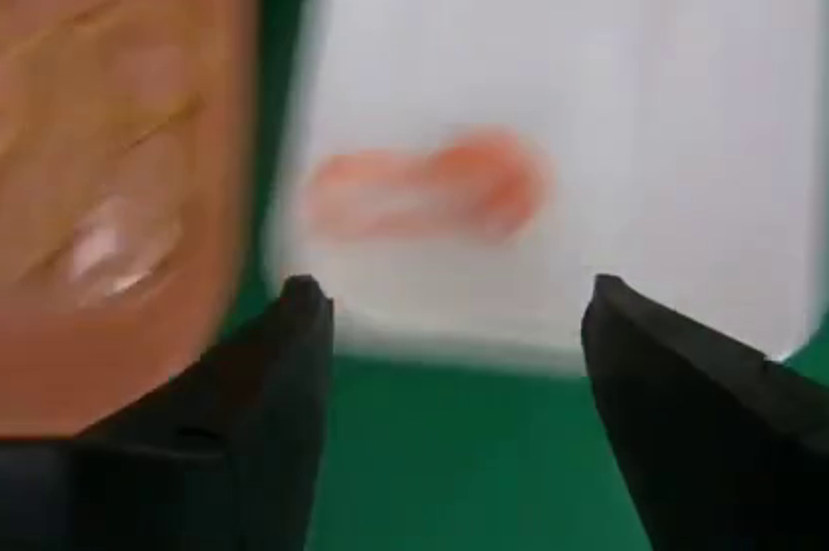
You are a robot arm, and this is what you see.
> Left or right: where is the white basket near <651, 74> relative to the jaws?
right
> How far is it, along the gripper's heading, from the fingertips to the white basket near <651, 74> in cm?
15.5cm
